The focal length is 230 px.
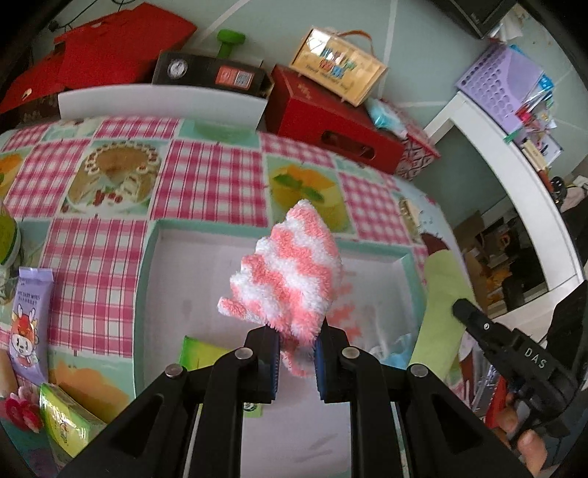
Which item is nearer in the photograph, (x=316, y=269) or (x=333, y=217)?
(x=316, y=269)

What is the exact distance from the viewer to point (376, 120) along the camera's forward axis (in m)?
0.45

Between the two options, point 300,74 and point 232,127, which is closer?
point 232,127

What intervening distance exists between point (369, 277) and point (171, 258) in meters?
0.21

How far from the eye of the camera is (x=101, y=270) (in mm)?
142

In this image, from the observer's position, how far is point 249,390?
62 mm

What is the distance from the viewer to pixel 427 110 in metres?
0.59

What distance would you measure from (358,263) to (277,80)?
1.453 feet

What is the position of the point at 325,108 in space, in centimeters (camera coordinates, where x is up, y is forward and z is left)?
(28.1, 37.2, -6.3)

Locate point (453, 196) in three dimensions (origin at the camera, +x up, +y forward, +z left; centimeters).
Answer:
(33.9, 107.6, -96.3)

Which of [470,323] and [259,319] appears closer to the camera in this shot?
[259,319]

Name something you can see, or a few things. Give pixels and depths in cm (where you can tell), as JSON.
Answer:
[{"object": "purple wipes pack", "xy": [31, 323]}, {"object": "white tray", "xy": [196, 282], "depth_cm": 17.4}, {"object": "pink checked tablecloth", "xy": [213, 180], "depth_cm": 23.2}, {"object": "green packet", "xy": [200, 353], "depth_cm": 13.0}, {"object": "fluffy pink-and-white striped cloth", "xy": [290, 279], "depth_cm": 9.6}]

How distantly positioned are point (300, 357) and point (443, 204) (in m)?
1.42

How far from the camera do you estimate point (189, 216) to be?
0.20 m

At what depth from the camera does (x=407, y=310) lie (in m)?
0.26

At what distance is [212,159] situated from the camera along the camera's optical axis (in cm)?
24.3

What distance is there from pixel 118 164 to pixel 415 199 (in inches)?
20.43

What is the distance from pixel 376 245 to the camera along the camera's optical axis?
0.25 m
